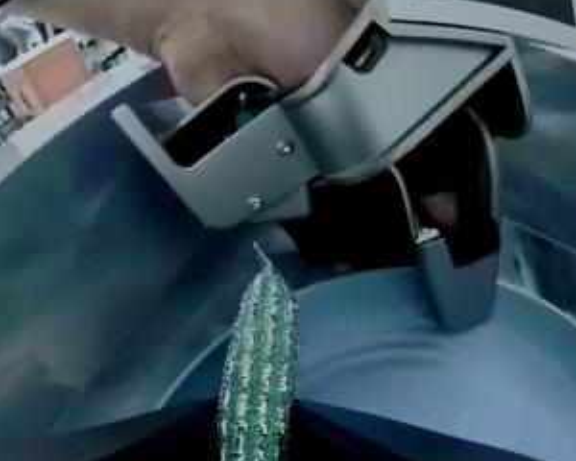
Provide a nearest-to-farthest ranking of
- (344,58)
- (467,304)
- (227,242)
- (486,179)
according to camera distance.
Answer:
(344,58) → (486,179) → (467,304) → (227,242)

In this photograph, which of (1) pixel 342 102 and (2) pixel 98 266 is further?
(2) pixel 98 266

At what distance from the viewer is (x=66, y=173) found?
0.346 ft

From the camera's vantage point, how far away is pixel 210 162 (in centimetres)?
10.7

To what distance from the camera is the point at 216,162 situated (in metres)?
0.107

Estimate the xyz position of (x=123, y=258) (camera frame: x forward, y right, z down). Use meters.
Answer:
(0.147, -0.091, 0.015)

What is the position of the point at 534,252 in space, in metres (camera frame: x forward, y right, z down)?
(0.181, 0.182, 0.013)

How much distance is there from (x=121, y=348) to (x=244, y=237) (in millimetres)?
114

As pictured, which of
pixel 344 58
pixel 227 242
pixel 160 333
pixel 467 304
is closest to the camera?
pixel 344 58

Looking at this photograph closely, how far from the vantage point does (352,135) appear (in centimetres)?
8.9

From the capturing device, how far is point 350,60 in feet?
0.273

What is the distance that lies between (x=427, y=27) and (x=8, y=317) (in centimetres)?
19.2

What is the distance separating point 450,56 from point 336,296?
0.363 feet

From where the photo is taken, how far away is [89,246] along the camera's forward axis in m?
0.126

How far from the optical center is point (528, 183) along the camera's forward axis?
0.172 metres

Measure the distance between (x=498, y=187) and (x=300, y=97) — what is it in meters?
0.085

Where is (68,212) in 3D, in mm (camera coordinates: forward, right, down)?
(112, -99, -10)

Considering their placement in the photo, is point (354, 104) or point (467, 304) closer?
point (354, 104)

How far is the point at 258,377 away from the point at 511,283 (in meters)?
0.188

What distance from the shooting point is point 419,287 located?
0.145 m

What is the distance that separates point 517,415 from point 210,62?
0.224m

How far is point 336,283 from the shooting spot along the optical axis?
0.145 meters

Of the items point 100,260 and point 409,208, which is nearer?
point 409,208
